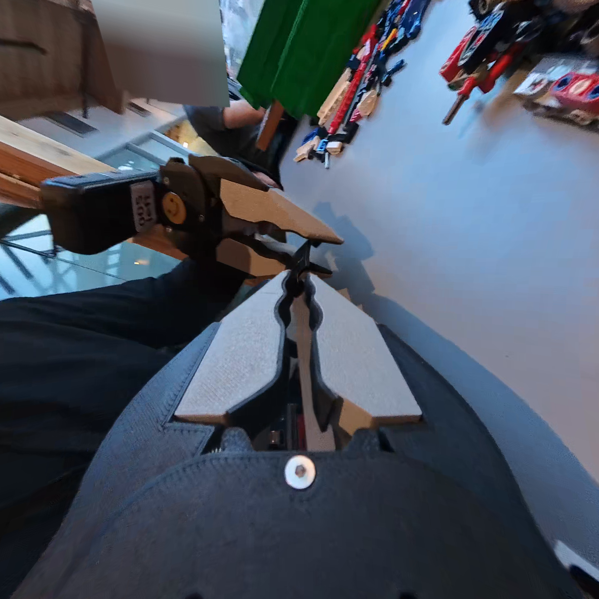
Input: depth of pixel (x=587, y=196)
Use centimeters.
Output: About 9.4cm from the camera.
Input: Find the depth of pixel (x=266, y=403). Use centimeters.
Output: About 6.9cm from the camera.
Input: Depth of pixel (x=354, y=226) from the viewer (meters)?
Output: It's about 0.241m away.
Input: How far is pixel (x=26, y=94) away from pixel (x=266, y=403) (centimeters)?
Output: Around 548.4cm, point to point.
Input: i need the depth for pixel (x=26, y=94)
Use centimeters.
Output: 326.7cm, roughly.
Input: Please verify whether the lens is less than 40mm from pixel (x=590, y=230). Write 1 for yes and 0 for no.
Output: 0
